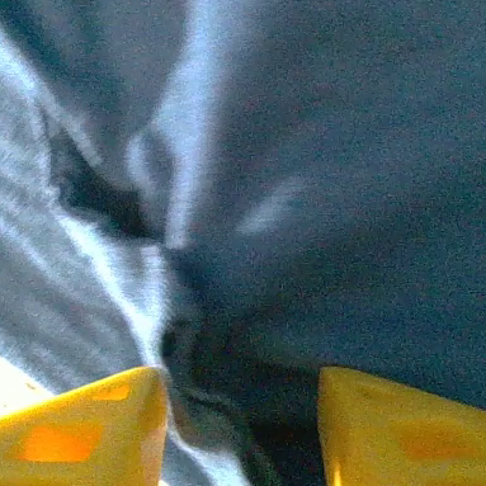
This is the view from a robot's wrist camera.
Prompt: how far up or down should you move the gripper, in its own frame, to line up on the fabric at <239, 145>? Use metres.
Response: up 0.036

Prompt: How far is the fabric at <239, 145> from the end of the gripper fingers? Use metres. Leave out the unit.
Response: 0.051

